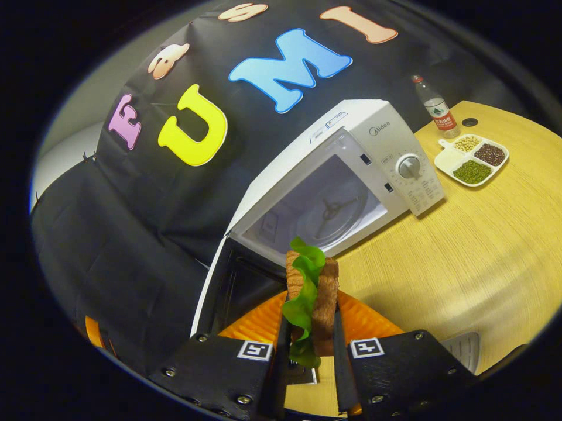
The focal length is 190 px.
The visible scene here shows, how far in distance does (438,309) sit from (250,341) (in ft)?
0.897

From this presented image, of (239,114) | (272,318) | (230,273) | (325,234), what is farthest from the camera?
(239,114)

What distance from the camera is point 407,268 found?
0.837 ft

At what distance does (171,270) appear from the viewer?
1.013 meters

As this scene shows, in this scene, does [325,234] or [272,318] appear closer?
[272,318]

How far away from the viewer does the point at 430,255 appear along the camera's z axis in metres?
0.231

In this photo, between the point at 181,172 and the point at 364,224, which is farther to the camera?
the point at 181,172

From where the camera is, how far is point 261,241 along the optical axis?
0.412 m

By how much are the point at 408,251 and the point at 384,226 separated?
0.096 m

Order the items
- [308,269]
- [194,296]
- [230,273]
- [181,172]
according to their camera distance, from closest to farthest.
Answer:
1. [308,269]
2. [230,273]
3. [181,172]
4. [194,296]

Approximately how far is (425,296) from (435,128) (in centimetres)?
56.4

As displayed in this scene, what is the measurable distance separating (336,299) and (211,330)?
0.625 ft

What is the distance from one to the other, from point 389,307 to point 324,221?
27.7 centimetres

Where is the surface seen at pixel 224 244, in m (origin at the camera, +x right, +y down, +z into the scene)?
(-0.109, 0.071, 0.338)

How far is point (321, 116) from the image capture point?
0.526 metres

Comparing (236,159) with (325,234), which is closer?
(325,234)

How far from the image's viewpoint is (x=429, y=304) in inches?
6.97

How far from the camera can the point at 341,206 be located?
436 mm

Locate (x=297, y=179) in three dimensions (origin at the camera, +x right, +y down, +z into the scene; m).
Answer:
(0.026, -0.058, 0.301)

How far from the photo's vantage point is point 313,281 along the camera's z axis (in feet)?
0.388

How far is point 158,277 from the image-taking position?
0.930m

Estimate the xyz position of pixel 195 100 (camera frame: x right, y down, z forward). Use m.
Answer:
(-0.339, -0.460, 0.534)

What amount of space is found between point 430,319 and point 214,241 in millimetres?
976
